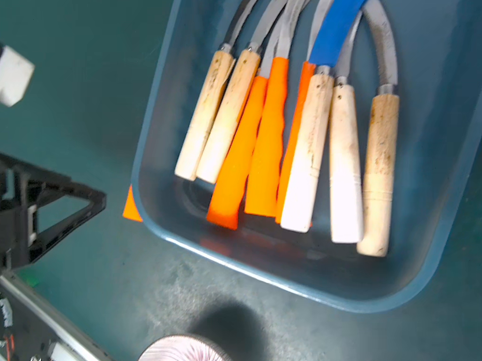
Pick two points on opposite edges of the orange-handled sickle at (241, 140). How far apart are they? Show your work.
Physical span ≈ 14.5 cm
Opposite edges: (221, 225), (258, 76)
Span in the image = √((258 − 221)² + (225 − 76)²) = 154 px
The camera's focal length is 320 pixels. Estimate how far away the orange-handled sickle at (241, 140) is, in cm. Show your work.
Depth = focal length × physical span ÷ span in the image = 320 × 14.5 ÷ 154 = 30.1 cm
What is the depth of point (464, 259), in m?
0.258
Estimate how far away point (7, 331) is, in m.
0.416
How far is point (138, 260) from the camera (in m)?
0.373
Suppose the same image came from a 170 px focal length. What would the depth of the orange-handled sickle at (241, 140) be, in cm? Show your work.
Depth = focal length × physical span ÷ span in the image = 170 × 14.5 ÷ 154 = 16.0 cm
